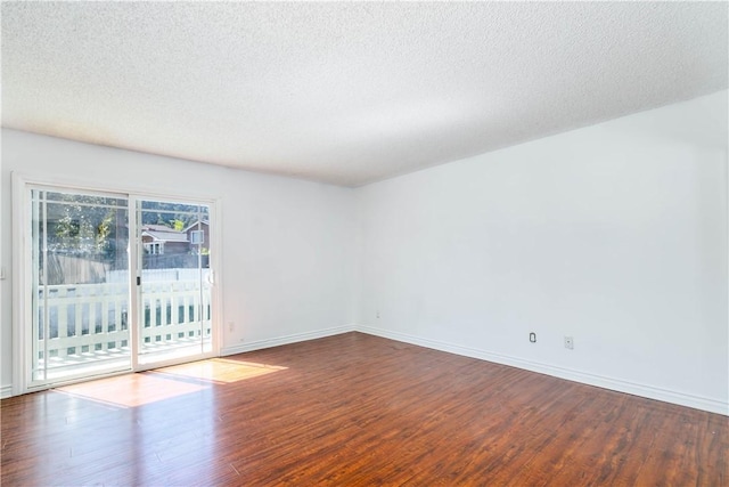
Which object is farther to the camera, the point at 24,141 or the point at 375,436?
the point at 24,141

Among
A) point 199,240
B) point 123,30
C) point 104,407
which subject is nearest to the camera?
point 123,30

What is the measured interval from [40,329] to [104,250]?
0.91 m

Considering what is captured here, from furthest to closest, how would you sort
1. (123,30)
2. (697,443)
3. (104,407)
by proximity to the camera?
(104,407), (697,443), (123,30)

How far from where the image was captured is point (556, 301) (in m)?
3.56

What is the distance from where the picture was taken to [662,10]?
5.73ft

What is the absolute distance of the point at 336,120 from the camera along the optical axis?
10.1ft

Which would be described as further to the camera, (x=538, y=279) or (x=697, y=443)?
(x=538, y=279)

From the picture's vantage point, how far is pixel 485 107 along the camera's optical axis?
9.42 ft

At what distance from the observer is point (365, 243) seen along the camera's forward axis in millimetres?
5832

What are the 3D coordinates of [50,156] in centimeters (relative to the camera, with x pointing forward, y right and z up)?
(336, -305, 84)

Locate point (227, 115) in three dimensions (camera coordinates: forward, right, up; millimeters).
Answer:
(2920, -1158, 1077)

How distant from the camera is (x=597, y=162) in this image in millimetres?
3293

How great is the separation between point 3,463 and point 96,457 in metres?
0.51

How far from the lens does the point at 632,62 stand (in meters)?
2.21

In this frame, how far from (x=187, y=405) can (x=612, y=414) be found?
3.44 metres

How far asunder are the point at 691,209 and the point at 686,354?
1.18 m

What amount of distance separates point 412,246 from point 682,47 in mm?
3438

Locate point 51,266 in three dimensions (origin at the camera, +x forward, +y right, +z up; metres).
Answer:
(3.43, -3.10, -0.23)

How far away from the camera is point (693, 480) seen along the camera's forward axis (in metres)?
1.91

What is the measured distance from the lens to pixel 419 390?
10.6 ft

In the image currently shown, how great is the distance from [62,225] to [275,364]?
263 cm
